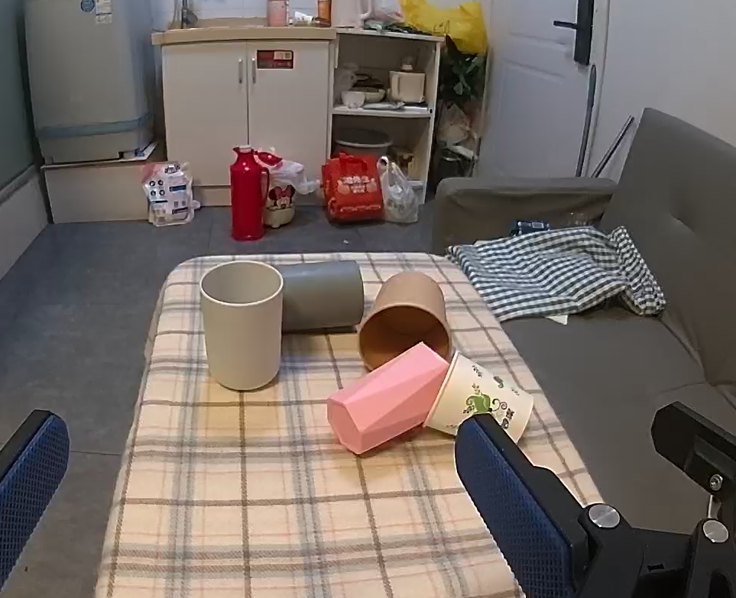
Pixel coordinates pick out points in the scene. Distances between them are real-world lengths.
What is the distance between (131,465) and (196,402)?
0.088 metres

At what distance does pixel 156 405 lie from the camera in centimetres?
38.3

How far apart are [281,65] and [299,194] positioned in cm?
57.8

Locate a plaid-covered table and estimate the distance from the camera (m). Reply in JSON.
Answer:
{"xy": [278, 561], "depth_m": 0.286}

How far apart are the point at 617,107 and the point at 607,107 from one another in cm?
5.0

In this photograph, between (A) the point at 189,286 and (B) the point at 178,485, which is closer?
(B) the point at 178,485

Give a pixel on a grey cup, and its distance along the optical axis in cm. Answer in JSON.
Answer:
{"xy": [322, 297], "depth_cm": 47.8}

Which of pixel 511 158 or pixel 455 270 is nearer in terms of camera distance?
pixel 455 270

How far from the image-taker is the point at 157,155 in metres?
1.827

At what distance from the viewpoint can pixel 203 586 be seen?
0.258 m

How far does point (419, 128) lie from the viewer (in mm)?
2190

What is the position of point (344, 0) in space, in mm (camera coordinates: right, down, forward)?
(-38, -1296, 1761)

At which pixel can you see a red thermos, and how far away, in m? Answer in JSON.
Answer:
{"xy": [246, 193], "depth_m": 1.674}

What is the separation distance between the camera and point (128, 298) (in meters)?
1.362

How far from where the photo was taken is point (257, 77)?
1.740m

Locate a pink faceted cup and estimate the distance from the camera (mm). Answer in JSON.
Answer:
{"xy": [389, 396], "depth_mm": 367}

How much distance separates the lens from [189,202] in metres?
1.828

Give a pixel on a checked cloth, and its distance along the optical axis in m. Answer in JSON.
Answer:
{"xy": [562, 270], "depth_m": 1.042}

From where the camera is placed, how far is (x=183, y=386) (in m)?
0.412

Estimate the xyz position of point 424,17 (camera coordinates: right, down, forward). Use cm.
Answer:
(33.3, -130.0, 192.8)

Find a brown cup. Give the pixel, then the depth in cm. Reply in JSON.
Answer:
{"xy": [403, 321], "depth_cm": 50.8}

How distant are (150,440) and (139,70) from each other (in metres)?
1.782

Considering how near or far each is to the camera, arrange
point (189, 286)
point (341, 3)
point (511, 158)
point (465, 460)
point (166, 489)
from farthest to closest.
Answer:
point (511, 158) → point (341, 3) → point (189, 286) → point (166, 489) → point (465, 460)
